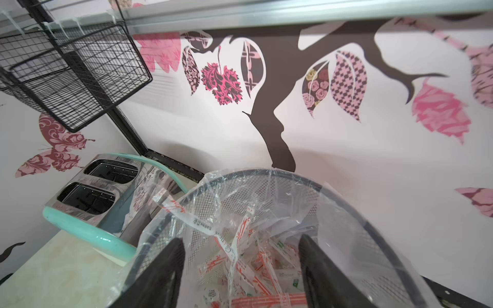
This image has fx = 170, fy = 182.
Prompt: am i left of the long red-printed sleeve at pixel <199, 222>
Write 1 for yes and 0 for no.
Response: 0

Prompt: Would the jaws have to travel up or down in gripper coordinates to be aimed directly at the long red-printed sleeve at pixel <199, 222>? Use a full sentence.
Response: To aim directly at the long red-printed sleeve at pixel <199, 222>, the end effector must shift, in its own frame, down.

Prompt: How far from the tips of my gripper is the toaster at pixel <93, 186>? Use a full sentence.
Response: Measured at the fingertips, my distance to the toaster at pixel <93, 186> is 14.9 in.

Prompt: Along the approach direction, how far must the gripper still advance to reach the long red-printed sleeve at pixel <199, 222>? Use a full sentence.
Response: Depth-wise, along the approach, the long red-printed sleeve at pixel <199, 222> lies in front of the fingers by 3.2 in.

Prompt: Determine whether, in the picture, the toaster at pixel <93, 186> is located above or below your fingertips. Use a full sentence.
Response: In the picture, the toaster at pixel <93, 186> is above the fingertips.

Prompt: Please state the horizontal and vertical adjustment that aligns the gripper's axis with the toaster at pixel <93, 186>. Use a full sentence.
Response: The alignment correction needed for the toaster at pixel <93, 186> in the tool frame is 11.5 in to the left and 5.0 in down.

